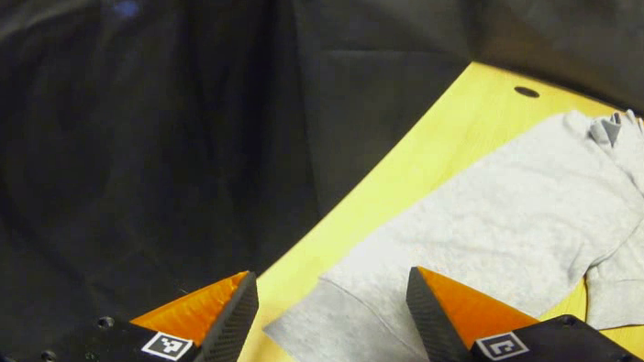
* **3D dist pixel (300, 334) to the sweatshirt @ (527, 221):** 0.20 meters.
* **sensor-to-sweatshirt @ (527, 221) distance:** 0.20 meters.
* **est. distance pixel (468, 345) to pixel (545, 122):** 0.39 meters.
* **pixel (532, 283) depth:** 0.16 meters.
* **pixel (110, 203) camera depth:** 0.32 meters.
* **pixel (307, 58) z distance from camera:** 0.63 meters.
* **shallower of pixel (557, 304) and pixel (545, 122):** Pixel (557, 304).
